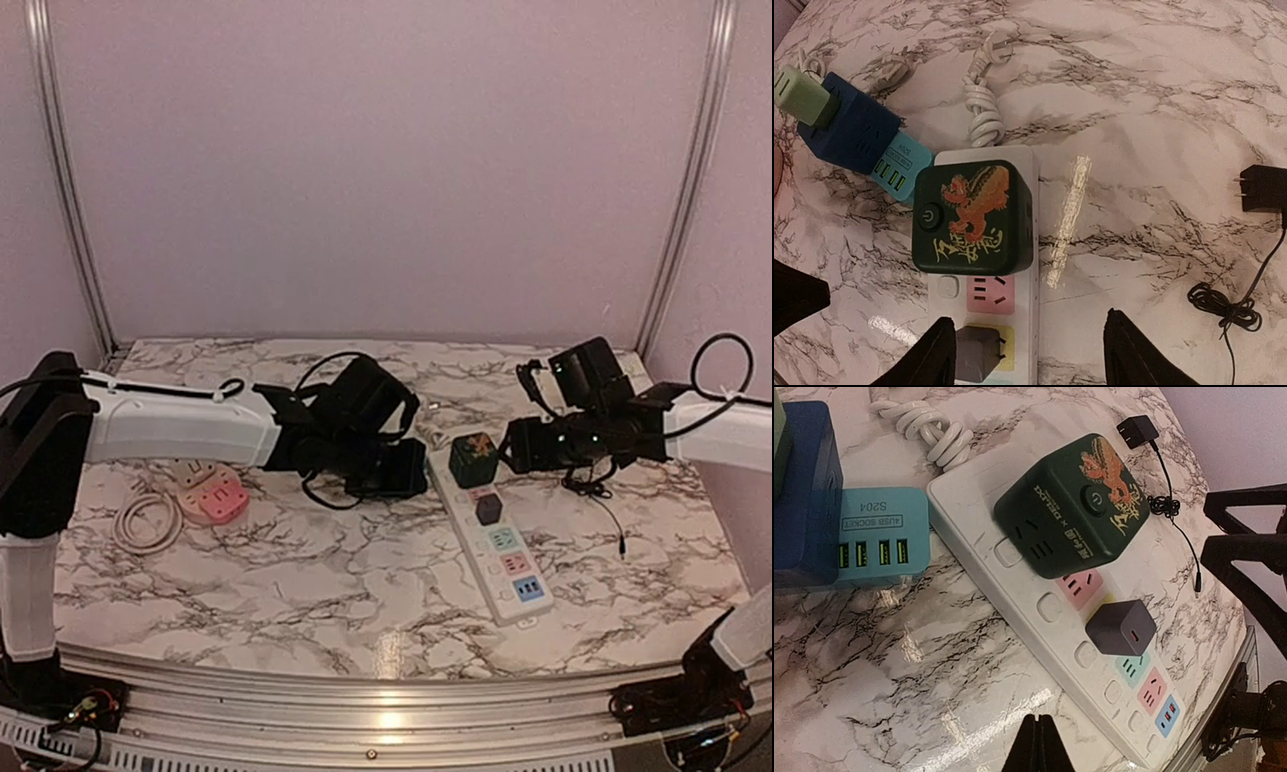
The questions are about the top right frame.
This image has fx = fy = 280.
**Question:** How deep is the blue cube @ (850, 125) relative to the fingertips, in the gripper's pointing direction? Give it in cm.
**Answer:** 11.6 cm along the approach axis.

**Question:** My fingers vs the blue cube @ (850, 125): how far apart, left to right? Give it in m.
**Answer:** My estimate is 0.128 m left.

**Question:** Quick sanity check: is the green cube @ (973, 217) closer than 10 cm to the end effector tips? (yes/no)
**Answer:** Yes

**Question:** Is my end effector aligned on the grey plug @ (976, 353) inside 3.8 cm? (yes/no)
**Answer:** No

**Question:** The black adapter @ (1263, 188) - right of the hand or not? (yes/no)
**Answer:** Yes

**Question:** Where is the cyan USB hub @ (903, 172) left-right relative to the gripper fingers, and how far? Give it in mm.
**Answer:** It comes to 98 mm left.

